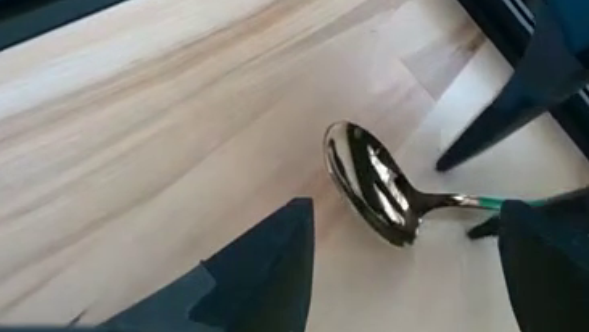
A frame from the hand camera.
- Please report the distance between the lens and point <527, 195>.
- about 242 mm
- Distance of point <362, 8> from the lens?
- about 234 mm
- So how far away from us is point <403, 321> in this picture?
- about 174 mm
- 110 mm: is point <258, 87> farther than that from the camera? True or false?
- true
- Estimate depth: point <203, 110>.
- about 168 mm
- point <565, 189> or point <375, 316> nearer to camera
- point <375, 316>
